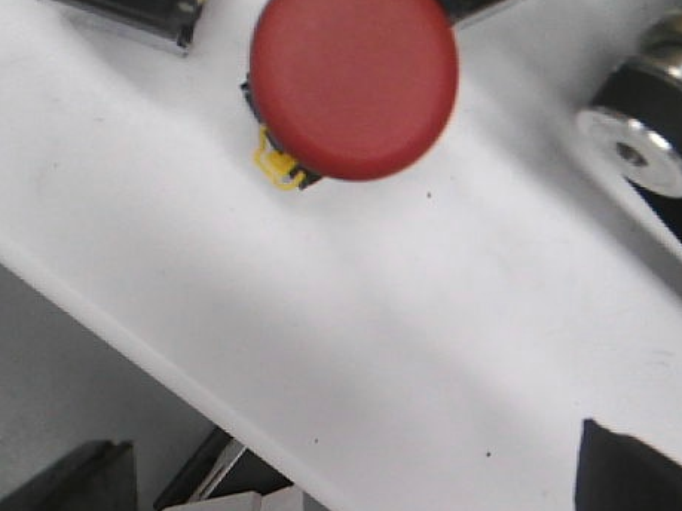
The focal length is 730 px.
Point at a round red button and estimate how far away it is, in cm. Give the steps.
Location: (352, 72)
Edge pixels: (250, 86), (456, 86)
Size in the image = 456 − 250 = 206 px
Real size ≈ 3.8 cm
Distance = focal length × real size ÷ size in the image = 730 × 3.8 ÷ 206 = 13.5 cm
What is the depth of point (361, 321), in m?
0.214
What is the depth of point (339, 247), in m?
0.210
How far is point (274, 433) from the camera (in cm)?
21.7
